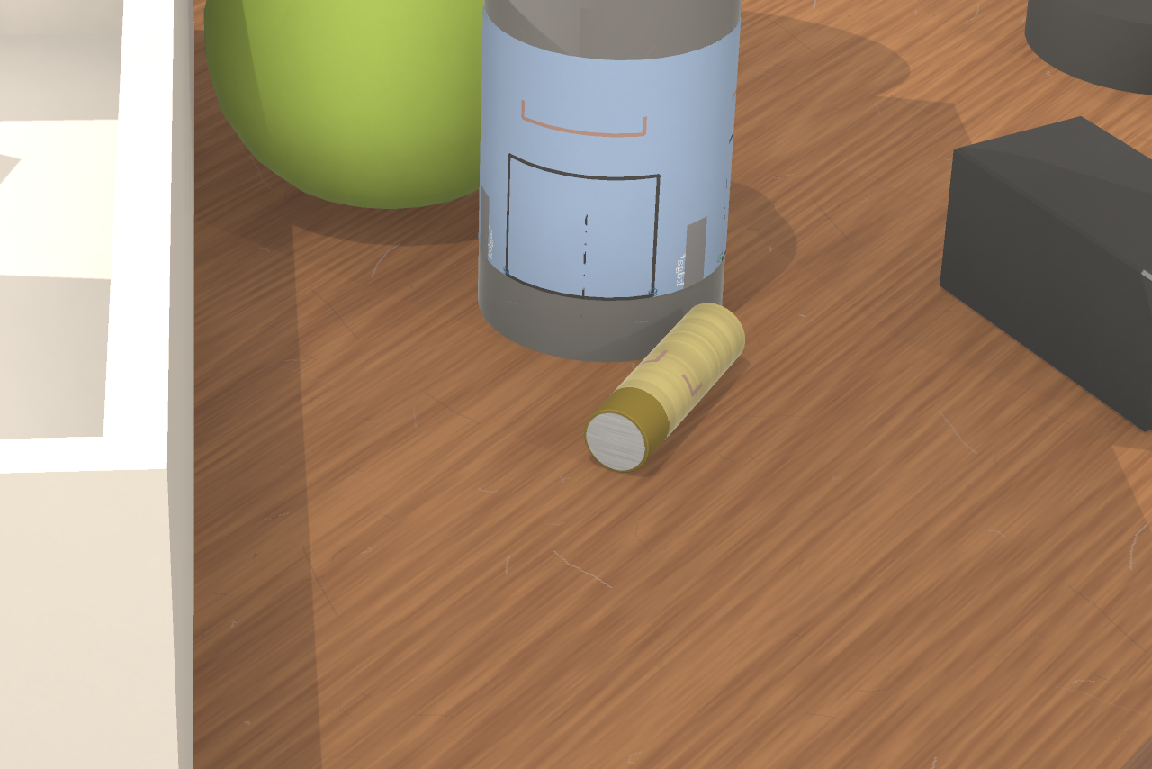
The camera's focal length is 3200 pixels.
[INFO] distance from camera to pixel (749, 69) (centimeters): 80.8
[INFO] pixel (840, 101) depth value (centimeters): 79.4
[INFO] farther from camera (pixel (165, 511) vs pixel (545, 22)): pixel (545, 22)
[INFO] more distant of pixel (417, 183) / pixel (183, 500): pixel (417, 183)
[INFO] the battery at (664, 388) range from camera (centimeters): 64.6
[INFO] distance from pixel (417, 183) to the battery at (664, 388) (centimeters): 9.4
